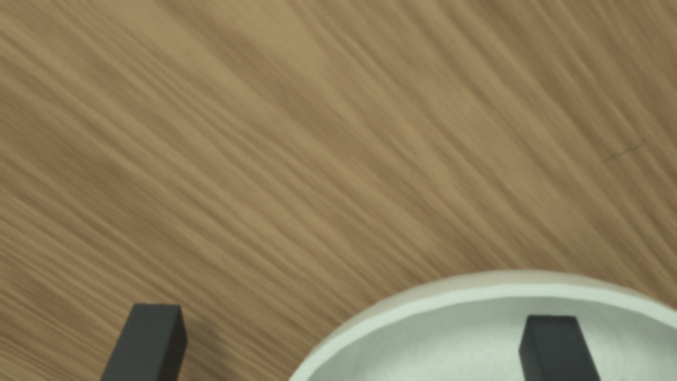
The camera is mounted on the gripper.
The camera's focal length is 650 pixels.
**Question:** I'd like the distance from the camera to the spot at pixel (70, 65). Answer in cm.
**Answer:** I'd say 11 centimeters.

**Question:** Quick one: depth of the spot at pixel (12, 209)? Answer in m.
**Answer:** 0.13 meters.

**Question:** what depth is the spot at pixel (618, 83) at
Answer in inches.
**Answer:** It's roughly 4 inches from the lens.

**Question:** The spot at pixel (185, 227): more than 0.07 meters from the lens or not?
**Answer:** yes

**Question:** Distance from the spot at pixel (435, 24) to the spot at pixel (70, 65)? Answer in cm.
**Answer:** Just about 6 centimeters.

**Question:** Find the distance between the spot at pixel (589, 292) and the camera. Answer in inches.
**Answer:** 4 inches or so.

